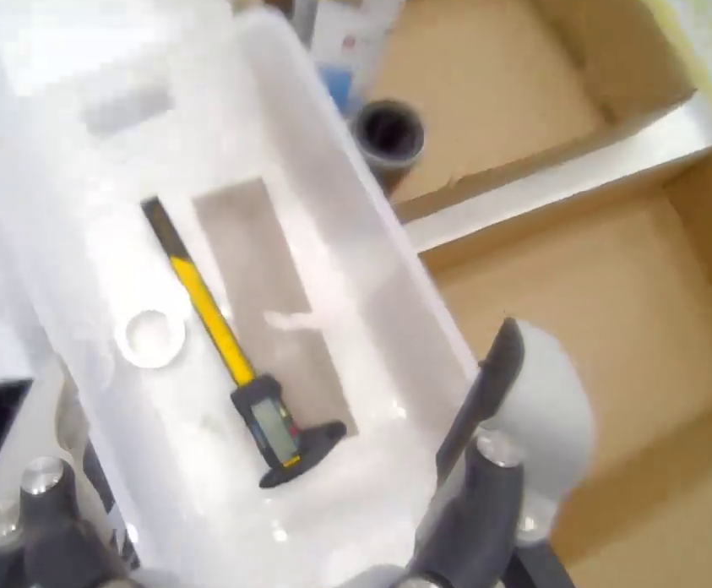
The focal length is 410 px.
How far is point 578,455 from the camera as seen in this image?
0.280 ft

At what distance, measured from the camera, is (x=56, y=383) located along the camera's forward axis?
8.9 cm

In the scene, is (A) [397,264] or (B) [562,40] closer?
(A) [397,264]

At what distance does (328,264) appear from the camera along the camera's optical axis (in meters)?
0.325

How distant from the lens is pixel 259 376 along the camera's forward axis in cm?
28.1

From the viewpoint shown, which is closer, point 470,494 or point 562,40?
point 470,494

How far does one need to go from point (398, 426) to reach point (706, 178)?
1.138ft

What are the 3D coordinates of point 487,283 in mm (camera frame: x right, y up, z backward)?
(105, 7, -360)

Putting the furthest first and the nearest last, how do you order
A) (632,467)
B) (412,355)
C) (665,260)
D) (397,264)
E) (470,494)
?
(665,260) → (632,467) → (412,355) → (397,264) → (470,494)

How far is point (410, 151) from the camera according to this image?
0.291m

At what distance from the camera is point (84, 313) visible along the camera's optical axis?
266 millimetres

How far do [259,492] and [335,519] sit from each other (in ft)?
0.194

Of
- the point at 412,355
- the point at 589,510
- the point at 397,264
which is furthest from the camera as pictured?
the point at 589,510

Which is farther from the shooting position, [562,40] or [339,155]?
[562,40]

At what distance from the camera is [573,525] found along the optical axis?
0.289 meters

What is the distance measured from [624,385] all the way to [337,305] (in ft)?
0.827

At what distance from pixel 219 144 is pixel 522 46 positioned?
309 mm

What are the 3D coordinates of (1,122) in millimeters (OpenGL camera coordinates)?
(-201, 101, -202)

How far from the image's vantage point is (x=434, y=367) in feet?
0.839

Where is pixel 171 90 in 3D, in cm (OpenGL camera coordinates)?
(-12.2, 13.5, -26.1)

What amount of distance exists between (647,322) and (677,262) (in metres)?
0.071

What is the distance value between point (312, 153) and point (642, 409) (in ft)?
1.112

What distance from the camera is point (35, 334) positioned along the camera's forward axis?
0.618 meters
